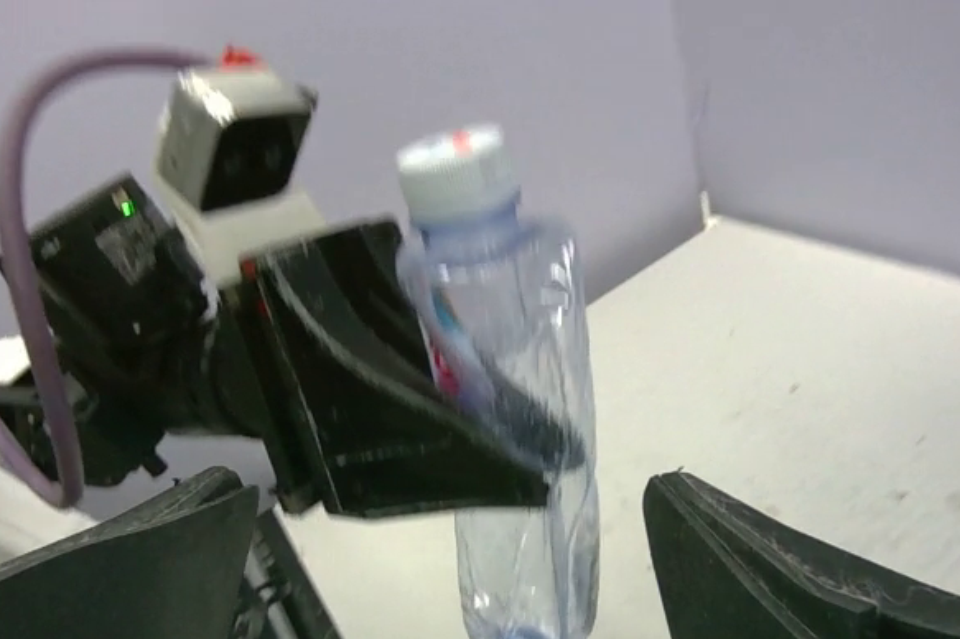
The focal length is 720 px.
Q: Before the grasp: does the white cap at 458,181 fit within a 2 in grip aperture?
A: yes
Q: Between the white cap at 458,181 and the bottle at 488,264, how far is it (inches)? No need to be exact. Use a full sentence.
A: The estimated distance from the white cap at 458,181 to the bottle at 488,264 is 1 in.
